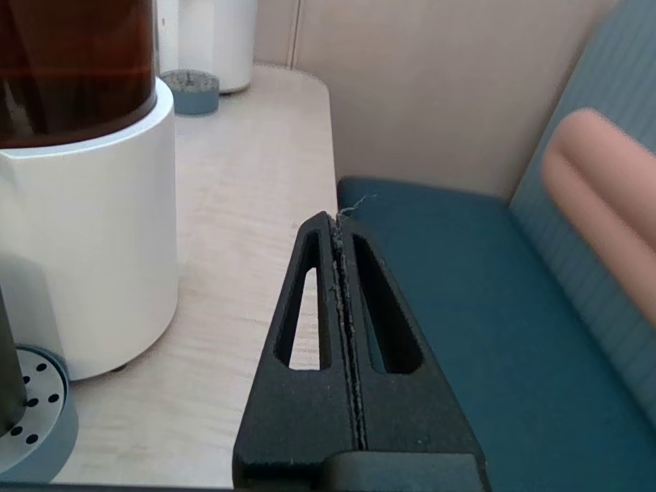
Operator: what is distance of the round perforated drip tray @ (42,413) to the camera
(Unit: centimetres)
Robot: 32.6 centimetres
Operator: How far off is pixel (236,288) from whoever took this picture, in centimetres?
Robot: 52.9 centimetres
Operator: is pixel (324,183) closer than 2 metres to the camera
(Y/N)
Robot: Y
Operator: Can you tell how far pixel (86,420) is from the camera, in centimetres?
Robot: 37.5 centimetres
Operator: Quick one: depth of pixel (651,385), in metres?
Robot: 0.861 metres
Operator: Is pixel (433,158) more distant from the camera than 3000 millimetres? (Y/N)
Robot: N
